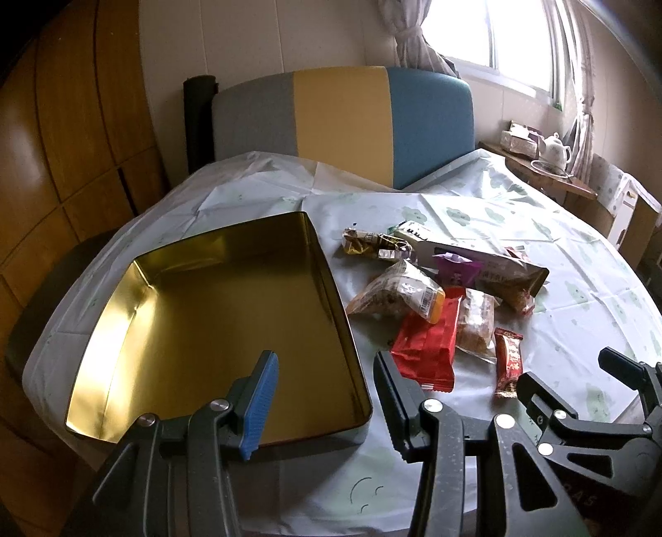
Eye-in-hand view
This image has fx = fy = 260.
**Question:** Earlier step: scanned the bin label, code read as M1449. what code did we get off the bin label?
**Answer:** The bin label code was M1449.

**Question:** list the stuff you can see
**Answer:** A gold tray, assorted wrapped snacks, black gripper jaws, a light patterned cloth, a striped headboard-like panel, a white teapot, a small wooden table, curtains and a window.

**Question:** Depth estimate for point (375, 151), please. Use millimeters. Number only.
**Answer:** 876

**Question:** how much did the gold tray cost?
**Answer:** Can't tell the tray's price from a photo.

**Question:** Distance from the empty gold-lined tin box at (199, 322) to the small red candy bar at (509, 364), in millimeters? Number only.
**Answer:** 330

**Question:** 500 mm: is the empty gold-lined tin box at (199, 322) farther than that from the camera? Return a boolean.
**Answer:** false

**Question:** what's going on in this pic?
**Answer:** Black gripper jaws are reaching over a cloth-covered bed or table with an empty gold tray on the left and a pile of packaged snacks on the right, in a room with a curtained window.

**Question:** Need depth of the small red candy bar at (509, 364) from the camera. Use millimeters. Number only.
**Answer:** 186

